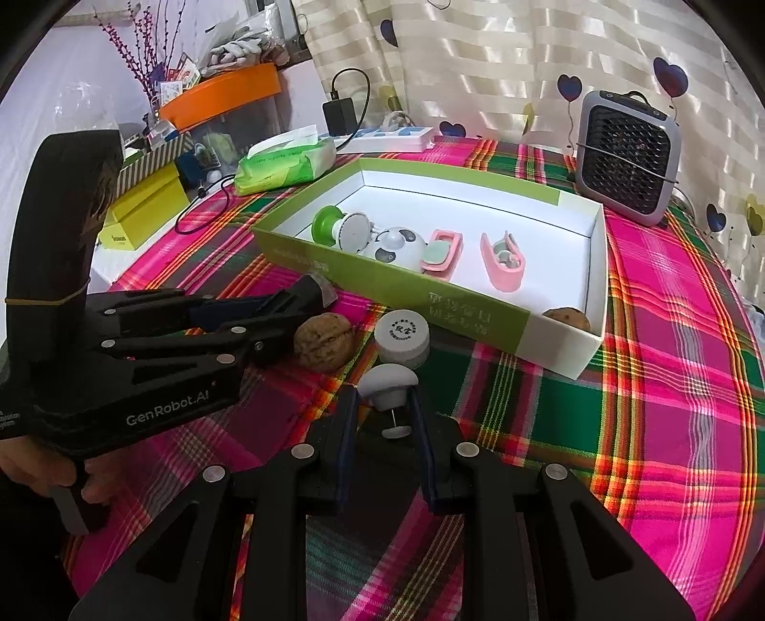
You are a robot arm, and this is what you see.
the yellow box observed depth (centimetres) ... 34.9
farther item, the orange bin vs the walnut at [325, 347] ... orange bin
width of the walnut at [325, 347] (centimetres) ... 3.0
